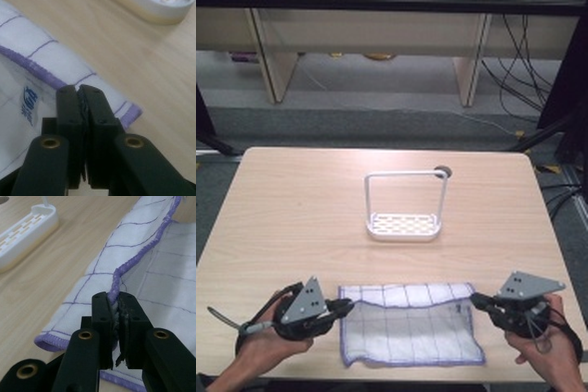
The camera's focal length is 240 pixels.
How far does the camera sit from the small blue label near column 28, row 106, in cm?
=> 18.0
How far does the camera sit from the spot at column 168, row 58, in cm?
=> 25.6
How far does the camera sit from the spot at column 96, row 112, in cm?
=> 8.4
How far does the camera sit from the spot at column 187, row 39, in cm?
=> 27.6
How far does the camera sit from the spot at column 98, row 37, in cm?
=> 25.4
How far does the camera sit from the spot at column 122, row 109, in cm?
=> 18.7
